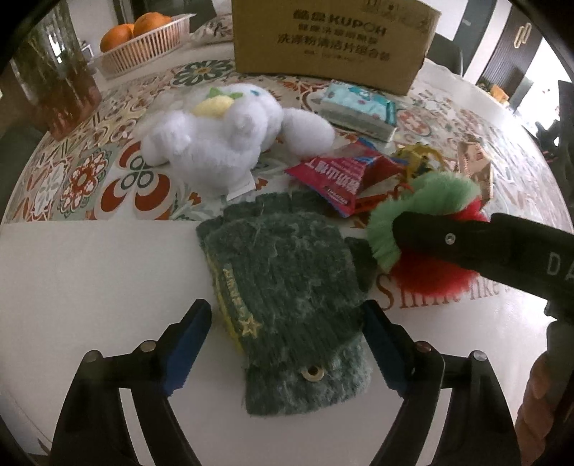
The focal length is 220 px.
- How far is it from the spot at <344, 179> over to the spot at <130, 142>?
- 23.5 cm.
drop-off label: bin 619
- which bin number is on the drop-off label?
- bin 619
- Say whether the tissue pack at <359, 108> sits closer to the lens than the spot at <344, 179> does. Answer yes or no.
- No.
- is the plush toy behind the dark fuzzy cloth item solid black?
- No, that plush toy is mostly white.
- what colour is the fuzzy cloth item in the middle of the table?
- It's a dark grey-green.
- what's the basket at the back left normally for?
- holding fruit or small items
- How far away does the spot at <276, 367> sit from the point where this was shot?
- 8.8 cm.
